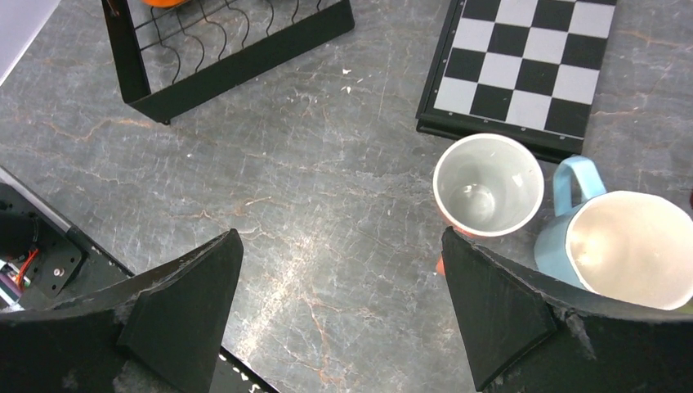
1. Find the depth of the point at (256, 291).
15.8 inches
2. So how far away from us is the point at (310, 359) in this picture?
14.7 inches
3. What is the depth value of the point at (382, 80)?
16.6 inches
